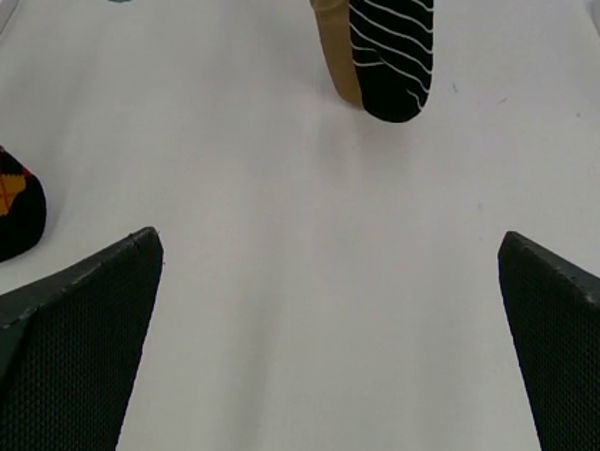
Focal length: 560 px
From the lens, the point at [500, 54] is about 50.9cm away.
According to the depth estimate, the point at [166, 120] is 46.7cm from the camera.
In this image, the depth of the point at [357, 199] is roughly 43.3cm.
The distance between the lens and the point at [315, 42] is 51.2cm.
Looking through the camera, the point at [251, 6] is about 53.4cm away.
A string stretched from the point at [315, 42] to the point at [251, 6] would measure 7.8cm.
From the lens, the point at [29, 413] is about 9.3cm away.
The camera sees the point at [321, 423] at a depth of 35.8cm.
